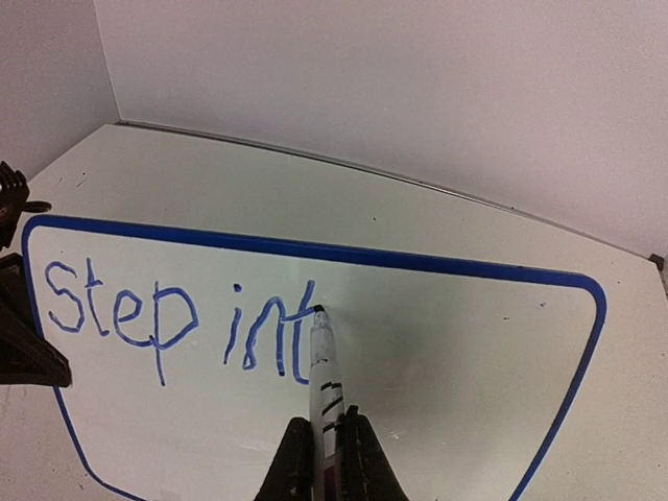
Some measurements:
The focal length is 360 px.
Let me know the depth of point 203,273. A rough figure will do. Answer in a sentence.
The depth is 14 centimetres.
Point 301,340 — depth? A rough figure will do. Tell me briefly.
Around 14 centimetres.
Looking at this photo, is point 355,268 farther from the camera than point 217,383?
No.
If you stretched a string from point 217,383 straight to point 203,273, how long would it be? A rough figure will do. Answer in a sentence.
That's roughly 5 centimetres.
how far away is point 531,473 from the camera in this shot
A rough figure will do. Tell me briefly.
Looks like 15 centimetres.
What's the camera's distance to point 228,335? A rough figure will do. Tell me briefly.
15 centimetres from the camera.
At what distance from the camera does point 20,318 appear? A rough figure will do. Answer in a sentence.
I'd say 16 centimetres.
